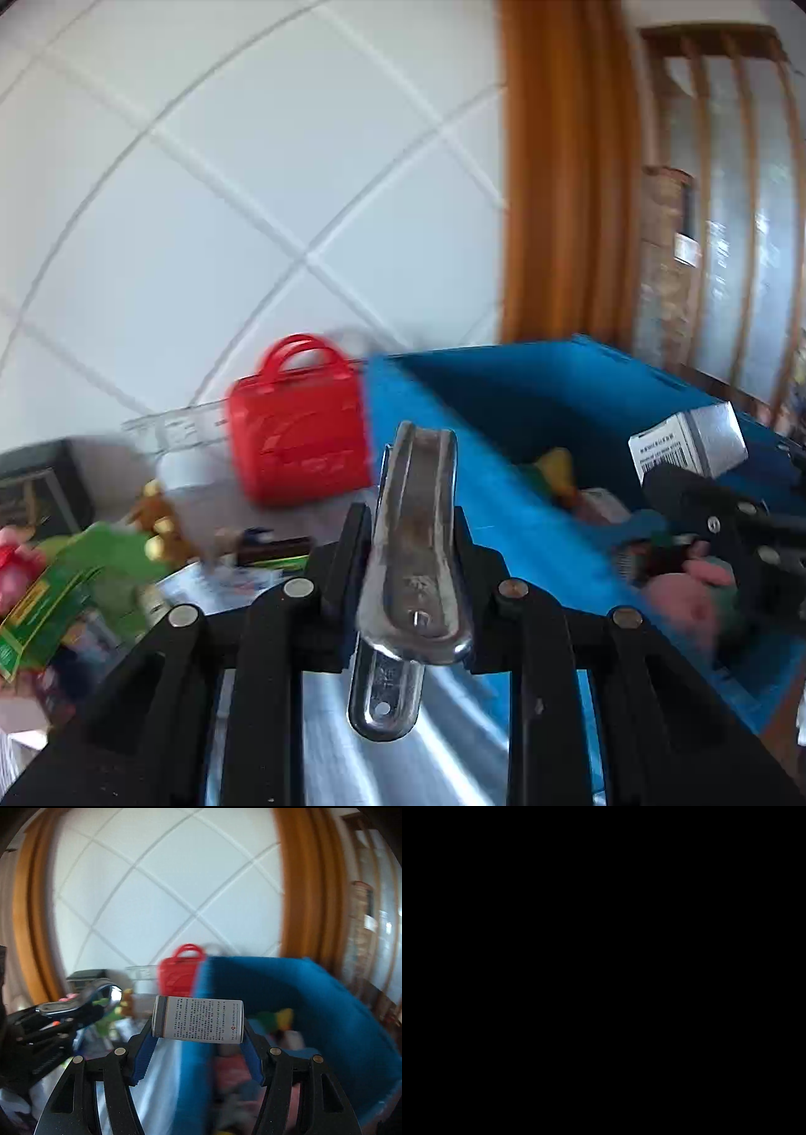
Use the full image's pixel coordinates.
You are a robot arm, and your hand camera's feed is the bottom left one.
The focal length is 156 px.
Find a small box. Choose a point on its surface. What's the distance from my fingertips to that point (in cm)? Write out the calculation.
Where the fingertips would meet: pixel (199, 1022), depth ≈ 12.9 cm
Small box: pixel (198, 1022), depth ≈ 9.3 cm
Ahead = object depth - fingertip depth = 9.3 - 12.9 = -3.6 cm
Right of the fingertips ≈ -0.1 cm
Down from the fingertips ≈ -1.0 cm
Straight-line distance = √(ahead² + right² + down²) = √((-3.6)² + (-0.1)² + (-1.0)²) = 3.7 cm
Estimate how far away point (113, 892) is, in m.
0.617
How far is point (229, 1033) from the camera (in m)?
0.090
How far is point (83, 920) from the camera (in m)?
0.664
